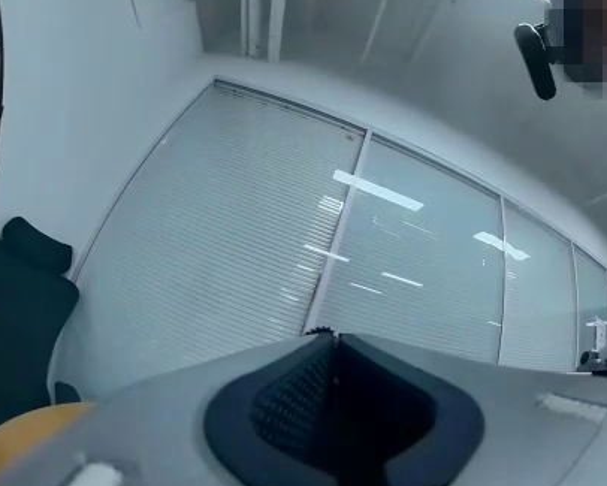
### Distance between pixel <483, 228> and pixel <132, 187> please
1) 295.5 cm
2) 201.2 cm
2

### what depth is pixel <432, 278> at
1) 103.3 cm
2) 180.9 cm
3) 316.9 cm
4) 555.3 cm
1

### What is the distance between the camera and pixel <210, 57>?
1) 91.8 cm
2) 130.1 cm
2

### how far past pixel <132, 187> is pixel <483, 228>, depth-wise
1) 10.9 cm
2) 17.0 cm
2

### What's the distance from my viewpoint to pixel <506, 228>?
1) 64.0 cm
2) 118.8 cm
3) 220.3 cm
2

